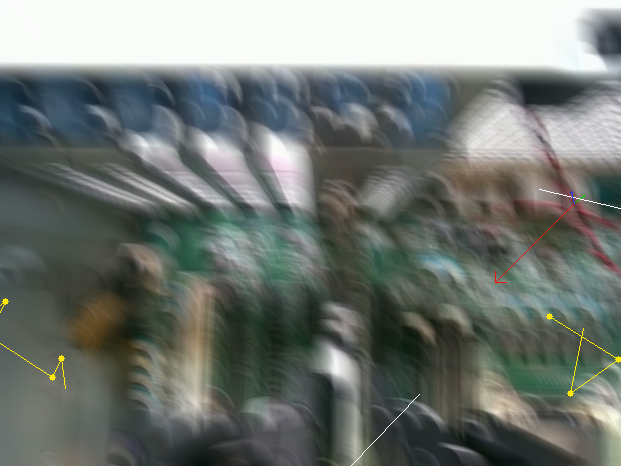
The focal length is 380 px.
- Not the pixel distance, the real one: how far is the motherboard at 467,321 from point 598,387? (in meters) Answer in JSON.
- {"result_m": 0.087}
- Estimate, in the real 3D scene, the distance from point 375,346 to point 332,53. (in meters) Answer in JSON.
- {"result_m": 0.170}
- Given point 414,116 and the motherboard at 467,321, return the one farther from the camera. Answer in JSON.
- {"result": "motherboard at 467,321"}
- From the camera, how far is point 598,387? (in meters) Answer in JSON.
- {"result_m": 0.213}
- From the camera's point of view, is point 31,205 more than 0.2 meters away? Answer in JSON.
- {"result": false}
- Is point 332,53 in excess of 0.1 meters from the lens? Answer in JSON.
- {"result": false}
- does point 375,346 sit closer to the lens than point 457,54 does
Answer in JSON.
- {"result": false}
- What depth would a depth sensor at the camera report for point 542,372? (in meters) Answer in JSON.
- {"result_m": 0.214}
